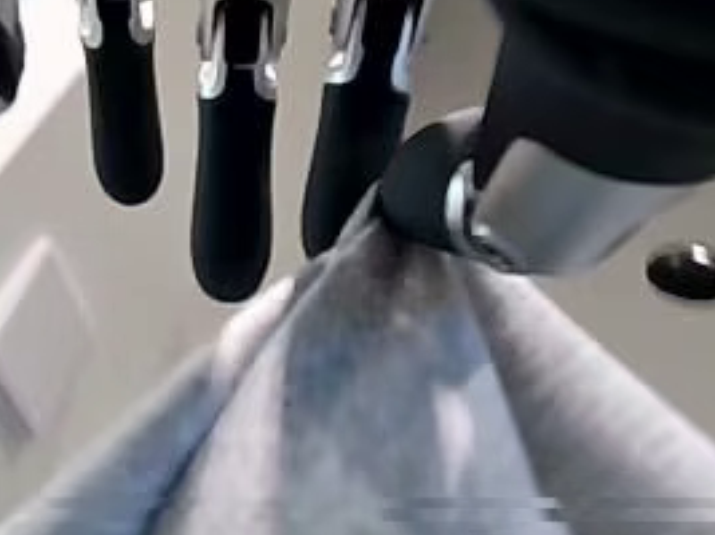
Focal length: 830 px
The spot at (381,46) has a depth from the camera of 13.9 centimetres.
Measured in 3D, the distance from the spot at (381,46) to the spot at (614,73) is 7.1 centimetres.
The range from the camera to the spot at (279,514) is 8.3 centimetres.
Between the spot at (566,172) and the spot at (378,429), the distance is 3.2 centimetres.
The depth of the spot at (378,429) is 9.0 centimetres.
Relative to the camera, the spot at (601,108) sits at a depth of 7.7 centimetres.
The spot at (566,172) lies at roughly 8.7 centimetres from the camera.
